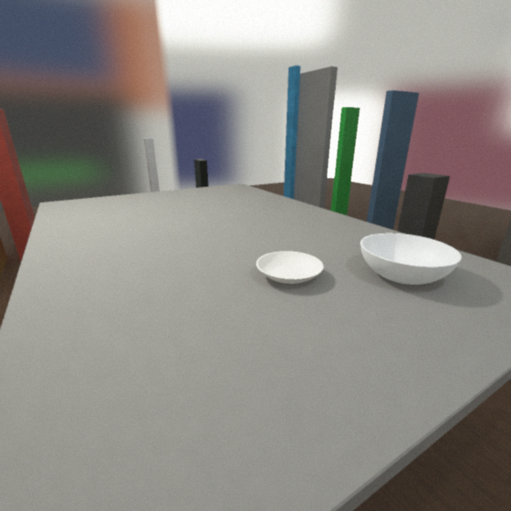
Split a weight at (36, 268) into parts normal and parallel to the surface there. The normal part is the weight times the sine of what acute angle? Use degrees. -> 90
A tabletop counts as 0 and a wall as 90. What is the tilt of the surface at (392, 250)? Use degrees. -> 51
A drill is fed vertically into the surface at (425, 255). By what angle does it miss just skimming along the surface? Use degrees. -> 38
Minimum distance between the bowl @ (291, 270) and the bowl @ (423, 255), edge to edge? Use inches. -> 3.6
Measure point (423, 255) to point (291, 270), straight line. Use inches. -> 12.5
